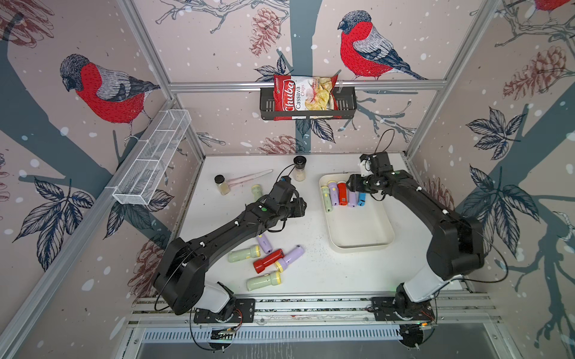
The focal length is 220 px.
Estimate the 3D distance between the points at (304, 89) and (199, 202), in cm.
71.0
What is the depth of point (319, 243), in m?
0.899
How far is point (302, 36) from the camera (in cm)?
84.2
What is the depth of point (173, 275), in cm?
41.6
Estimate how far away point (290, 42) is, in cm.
85.4
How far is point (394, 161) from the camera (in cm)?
121.2
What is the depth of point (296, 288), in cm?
79.2
